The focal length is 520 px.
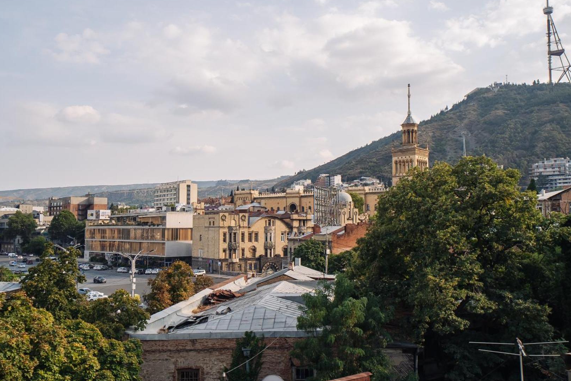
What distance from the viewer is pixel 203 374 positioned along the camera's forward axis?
58.2 feet

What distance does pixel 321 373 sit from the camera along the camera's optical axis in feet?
52.8

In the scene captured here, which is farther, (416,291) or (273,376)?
(416,291)

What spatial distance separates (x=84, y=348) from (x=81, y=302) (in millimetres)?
6203

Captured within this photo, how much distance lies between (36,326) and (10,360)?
143 centimetres

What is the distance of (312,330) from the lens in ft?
55.9

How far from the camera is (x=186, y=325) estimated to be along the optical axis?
1972 centimetres

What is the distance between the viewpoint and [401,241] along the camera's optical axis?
20.8 metres

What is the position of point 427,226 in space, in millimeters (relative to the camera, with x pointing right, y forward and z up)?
(5327, 19533, -1353)

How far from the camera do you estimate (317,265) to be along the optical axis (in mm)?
55258

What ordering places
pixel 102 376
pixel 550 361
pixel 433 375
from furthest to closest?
pixel 433 375 → pixel 550 361 → pixel 102 376

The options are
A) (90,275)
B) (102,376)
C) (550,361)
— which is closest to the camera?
(102,376)

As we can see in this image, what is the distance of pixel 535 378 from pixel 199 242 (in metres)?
63.4

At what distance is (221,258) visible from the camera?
74742mm

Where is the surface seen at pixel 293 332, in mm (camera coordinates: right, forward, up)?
(278, 17813, -4826)

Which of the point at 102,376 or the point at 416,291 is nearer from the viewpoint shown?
the point at 102,376

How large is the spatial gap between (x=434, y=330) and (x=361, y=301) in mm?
2882

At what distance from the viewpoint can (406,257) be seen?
21.1 metres

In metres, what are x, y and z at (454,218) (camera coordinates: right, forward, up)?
(6.09, 18.88, -1.00)

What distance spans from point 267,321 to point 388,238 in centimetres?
584

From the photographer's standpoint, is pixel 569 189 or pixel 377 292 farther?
pixel 569 189

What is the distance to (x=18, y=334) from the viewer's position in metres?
12.3

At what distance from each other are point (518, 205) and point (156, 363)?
14150 millimetres
